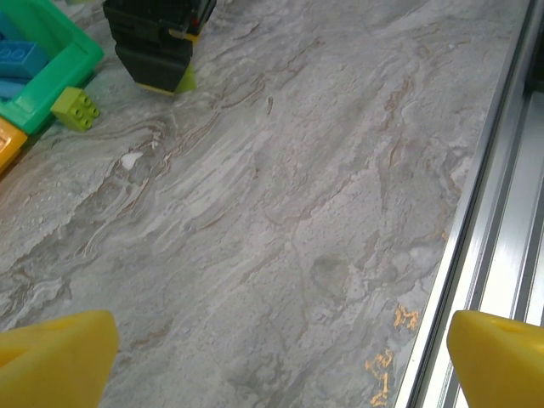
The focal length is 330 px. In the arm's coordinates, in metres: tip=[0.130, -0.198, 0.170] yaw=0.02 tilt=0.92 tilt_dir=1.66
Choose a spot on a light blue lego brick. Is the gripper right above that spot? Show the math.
Light blue lego brick: pixel (23, 59)
Where the gripper would land: (303, 357)
Offset right in the picture ≈ -0.276 m
Offset up in the picture ≈ 0.275 m
Picture right, in the arm's axes = (cos(yaw), sin(yaw)) = (cos(0.02), sin(0.02)) = (1.000, 0.020)
Picture up, in the arm's axes = (-sin(yaw), cos(yaw)) = (-0.020, 1.000)
Move = offset right × picture right + offset up × picture up = -0.276 × (1.000, 0.020) + 0.275 × (-0.020, 1.000) = (-0.282, 0.269) m
Goal = tip + move = (0.130, -0.198) + (-0.282, 0.269) = (-0.152, 0.071) m
Distance to move = √((-0.282)² + 0.269²) = 0.390 m
Lined up (within 0.02 m)? 0.390 ≥ 0.02, so no
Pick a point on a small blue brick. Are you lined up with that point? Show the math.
Small blue brick: pixel (10, 88)
Where the gripper would land: (303, 357)
Offset right in the picture ≈ -0.285 m
Offset up in the picture ≈ 0.244 m
Picture right, in the arm's axes = (cos(yaw), sin(yaw)) = (cos(0.02), sin(0.02)) = (1.000, 0.020)
Picture up, in the arm's axes = (-sin(yaw), cos(yaw)) = (-0.020, 1.000)
Move = offset right × picture right + offset up × picture up = -0.285 × (1.000, 0.020) + 0.244 × (-0.020, 1.000) = (-0.290, 0.238) m
Goal = tip + move = (0.130, -0.198) + (-0.290, 0.238) = (-0.160, 0.040) m
Distance to move = √((-0.290)² + 0.238²) = 0.375 m
Lined up (within 0.02 m)? 0.375 ≥ 0.02, so no
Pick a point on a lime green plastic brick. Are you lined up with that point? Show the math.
Lime green plastic brick: pixel (74, 108)
Where the gripper would land: (303, 357)
Offset right in the picture ≈ -0.216 m
Offset up in the picture ≈ 0.219 m
Picture right, in the arm's axes = (cos(yaw), sin(yaw)) = (cos(0.02), sin(0.02)) = (1.000, 0.020)
Picture up, in the arm's axes = (-sin(yaw), cos(yaw)) = (-0.020, 1.000)
Move = offset right × picture right + offset up × picture up = -0.216 × (1.000, 0.020) + 0.219 × (-0.020, 1.000) = (-0.220, 0.215) m
Goal = tip + move = (0.130, -0.198) + (-0.220, 0.215) = (-0.090, 0.017) m
Distance to move = √((-0.220)² + 0.215²) = 0.308 m
Lined up (within 0.02 m)? 0.308 ≥ 0.02, so no
